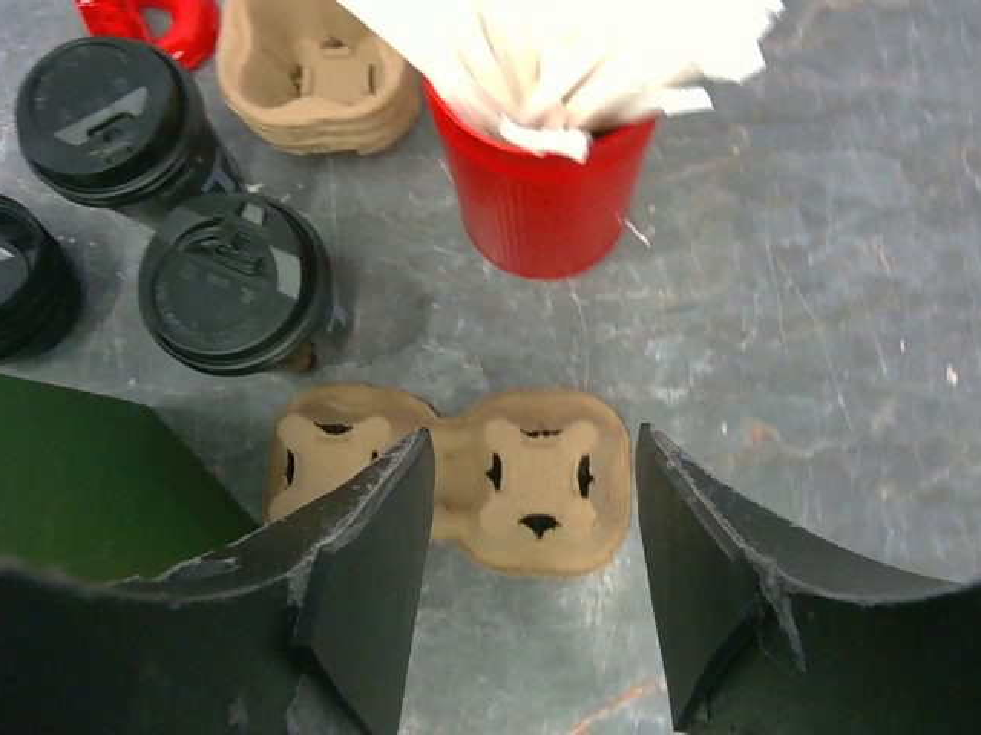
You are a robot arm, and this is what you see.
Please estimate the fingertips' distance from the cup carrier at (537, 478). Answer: The gap is 19.8 centimetres.
